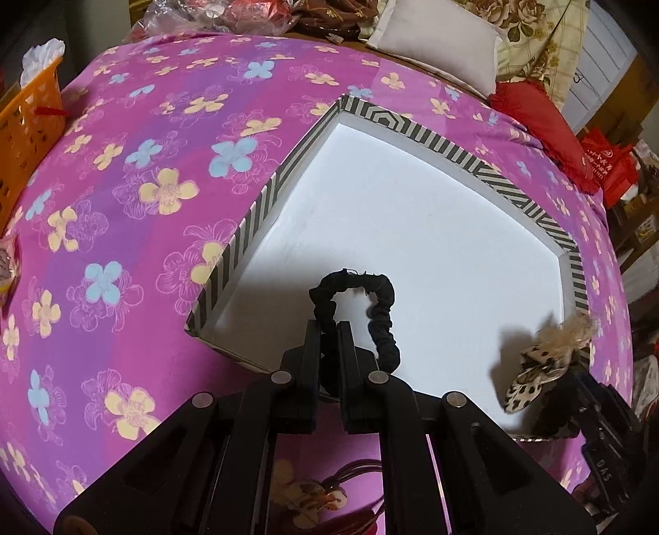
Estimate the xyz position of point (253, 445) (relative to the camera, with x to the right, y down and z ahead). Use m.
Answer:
(-0.018, 0.043, 0.050)

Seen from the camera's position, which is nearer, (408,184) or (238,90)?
(408,184)

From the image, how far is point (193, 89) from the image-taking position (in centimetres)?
22.3

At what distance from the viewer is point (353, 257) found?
0.549 ft

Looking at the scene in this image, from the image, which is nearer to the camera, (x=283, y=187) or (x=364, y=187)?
(x=283, y=187)

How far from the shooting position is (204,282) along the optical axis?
14.3 cm

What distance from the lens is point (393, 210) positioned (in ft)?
0.623

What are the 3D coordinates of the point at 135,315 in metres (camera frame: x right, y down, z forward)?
(-0.119, 0.029, 0.125)

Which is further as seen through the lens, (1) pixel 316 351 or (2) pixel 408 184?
(2) pixel 408 184

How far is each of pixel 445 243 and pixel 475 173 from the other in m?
0.091

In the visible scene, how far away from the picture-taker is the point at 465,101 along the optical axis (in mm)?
341

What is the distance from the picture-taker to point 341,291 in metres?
0.147

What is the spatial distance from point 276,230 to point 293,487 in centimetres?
16.1

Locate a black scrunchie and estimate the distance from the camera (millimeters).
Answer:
(381, 313), 149 millimeters

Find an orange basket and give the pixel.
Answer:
(23, 124)

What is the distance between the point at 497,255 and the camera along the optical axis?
19.8 centimetres

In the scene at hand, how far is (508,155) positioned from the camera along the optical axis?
0.302 metres

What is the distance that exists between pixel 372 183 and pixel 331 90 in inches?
6.66

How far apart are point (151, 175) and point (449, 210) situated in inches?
9.77
